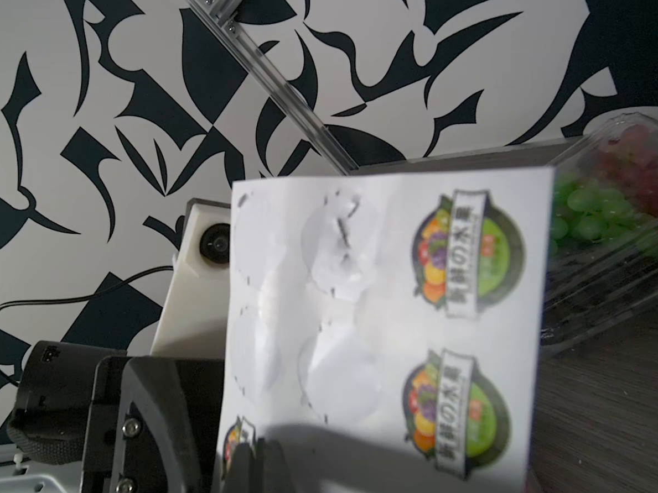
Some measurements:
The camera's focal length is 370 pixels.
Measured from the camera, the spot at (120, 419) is 131 mm away.
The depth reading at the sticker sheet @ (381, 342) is 87 mm.
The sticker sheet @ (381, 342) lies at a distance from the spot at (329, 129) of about 780 mm.
